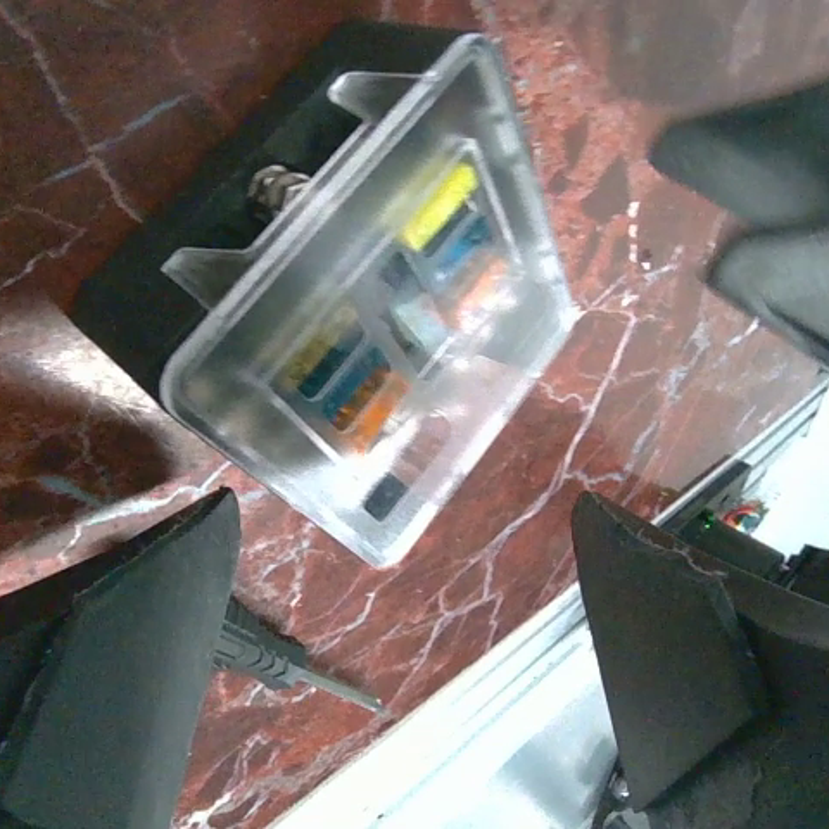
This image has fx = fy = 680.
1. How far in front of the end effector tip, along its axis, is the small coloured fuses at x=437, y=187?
2.9 centimeters
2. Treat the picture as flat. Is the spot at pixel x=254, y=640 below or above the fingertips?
below
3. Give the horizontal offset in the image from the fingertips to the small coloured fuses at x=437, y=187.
1.2 centimeters to the right
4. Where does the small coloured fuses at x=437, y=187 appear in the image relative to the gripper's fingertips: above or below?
above
